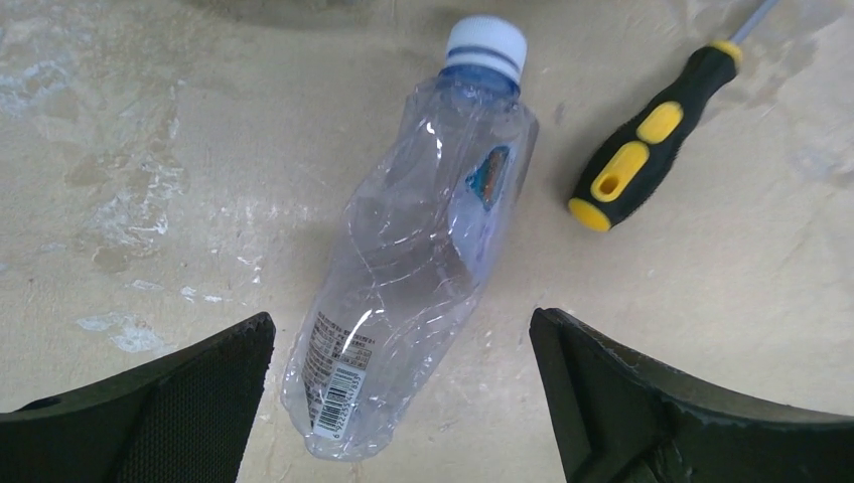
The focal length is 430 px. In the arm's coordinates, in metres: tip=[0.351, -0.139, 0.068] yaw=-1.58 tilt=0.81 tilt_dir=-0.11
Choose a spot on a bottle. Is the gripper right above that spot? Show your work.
Bottle: at (425, 220)
Where the gripper would land: (409, 312)
Error right in the picture ≈ 0.005 m
Error up in the picture ≈ 0.033 m
Picture right, in the arm's axes = (cos(yaw), sin(yaw)) = (cos(-1.58), sin(-1.58)) = (-0.009, -1.000)
Picture up, in the arm's axes = (-sin(yaw), cos(yaw)) = (1.000, -0.009)
Move = error right × picture right + error up × picture up = 0.005 × (-0.009, -1.000) + 0.033 × (1.000, -0.009) = (0.033, -0.005) m
Goal = tip + move = (0.351, -0.139) + (0.033, -0.005) = (0.384, -0.144) m
Length of the move = √(0.033² + (-0.005)²) = 0.033 m
Lined up (within 0.02 m)? 0.033 ≥ 0.02, so no
